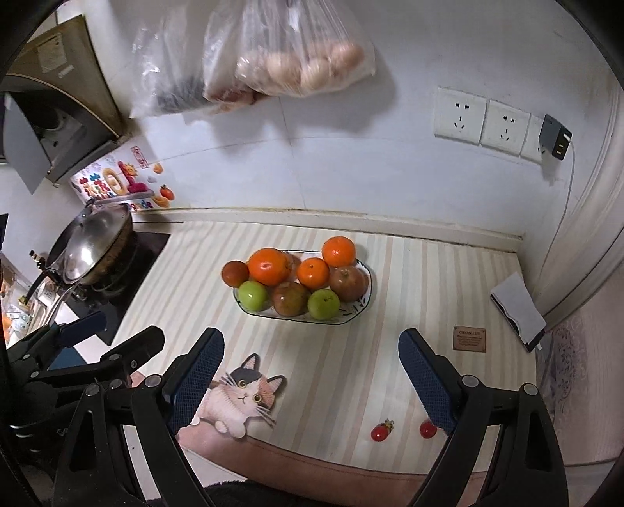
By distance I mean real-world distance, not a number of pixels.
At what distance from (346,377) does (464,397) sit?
13.12 inches

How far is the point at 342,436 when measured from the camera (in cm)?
30.5

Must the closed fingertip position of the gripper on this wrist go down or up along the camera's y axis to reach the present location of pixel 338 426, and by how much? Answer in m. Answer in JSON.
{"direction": "down", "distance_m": 0.217}

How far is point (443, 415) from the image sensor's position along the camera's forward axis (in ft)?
0.206

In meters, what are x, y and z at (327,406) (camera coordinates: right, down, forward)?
(0.027, 0.228, 0.339)

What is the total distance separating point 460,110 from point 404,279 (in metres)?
0.336

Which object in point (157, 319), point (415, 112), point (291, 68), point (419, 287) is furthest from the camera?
point (157, 319)

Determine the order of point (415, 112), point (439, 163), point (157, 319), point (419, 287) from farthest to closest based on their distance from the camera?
point (157, 319)
point (419, 287)
point (439, 163)
point (415, 112)

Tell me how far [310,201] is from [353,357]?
0.342 m

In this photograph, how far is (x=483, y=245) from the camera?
1.514ft

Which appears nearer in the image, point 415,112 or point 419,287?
point 415,112

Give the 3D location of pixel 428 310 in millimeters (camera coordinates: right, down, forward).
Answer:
(221, 85, 408)

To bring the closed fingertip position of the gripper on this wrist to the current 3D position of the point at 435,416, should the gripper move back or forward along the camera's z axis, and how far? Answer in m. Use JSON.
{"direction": "back", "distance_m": 0.061}

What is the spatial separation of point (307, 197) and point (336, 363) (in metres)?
0.351

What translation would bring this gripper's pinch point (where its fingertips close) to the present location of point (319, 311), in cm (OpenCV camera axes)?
(1.4, 4.0, 25.7)

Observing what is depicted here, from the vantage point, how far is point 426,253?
48.4cm

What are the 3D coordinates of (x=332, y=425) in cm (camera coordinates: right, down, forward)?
(3.4, 25.3, 31.8)

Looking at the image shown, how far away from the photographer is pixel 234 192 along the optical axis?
56.7cm

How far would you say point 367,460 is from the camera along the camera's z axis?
27.2 centimetres

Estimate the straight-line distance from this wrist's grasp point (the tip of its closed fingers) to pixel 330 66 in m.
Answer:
0.296

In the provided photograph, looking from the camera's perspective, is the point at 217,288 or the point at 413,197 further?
the point at 217,288

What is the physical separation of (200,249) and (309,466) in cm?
56.2

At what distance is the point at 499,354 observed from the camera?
32.2 centimetres

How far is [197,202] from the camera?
0.633 m

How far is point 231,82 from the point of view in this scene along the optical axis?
243 mm

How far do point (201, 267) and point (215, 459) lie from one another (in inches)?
17.34

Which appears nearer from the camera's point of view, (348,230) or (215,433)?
(215,433)
